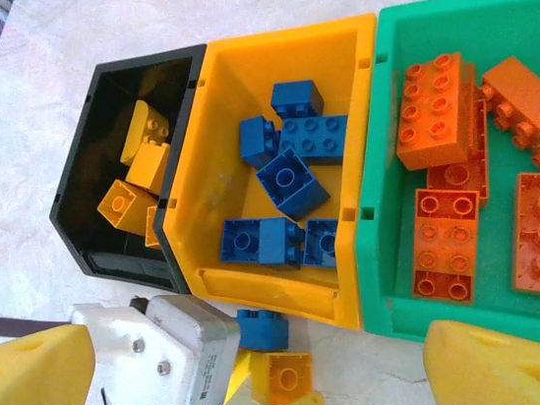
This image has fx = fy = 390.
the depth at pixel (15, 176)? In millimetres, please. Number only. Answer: 475
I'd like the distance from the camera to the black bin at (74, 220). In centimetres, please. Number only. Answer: 31
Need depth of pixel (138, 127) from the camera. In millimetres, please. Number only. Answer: 347
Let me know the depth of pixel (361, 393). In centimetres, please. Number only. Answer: 24
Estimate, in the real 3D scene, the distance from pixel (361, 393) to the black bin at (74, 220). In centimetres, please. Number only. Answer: 25
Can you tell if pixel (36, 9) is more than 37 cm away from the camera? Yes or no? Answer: Yes
